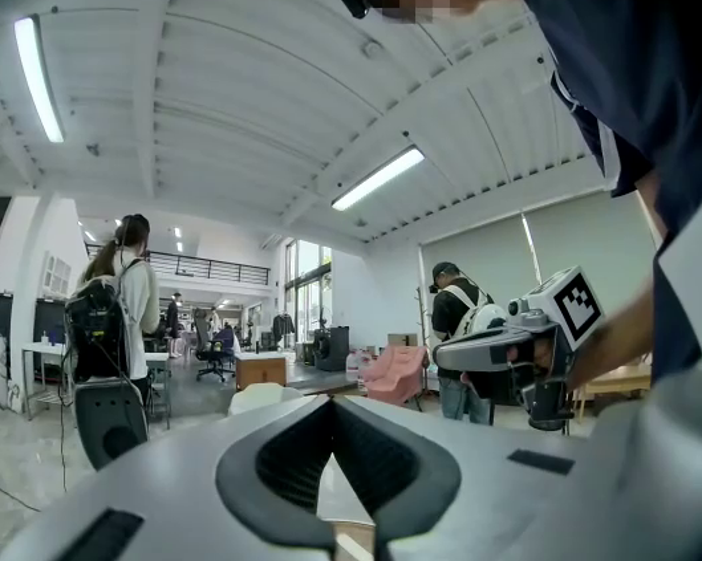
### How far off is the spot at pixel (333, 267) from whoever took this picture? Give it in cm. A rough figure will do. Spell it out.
five hundred sixteen centimetres

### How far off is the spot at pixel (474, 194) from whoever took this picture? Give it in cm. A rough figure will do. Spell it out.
two hundred seventy-seven centimetres

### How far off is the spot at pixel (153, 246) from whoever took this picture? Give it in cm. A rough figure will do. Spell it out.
four hundred thirty-two centimetres

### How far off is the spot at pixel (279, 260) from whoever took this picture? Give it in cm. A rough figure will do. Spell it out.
six hundred seventeen centimetres

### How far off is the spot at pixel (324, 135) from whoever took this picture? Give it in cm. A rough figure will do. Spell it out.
one hundred seventy-nine centimetres

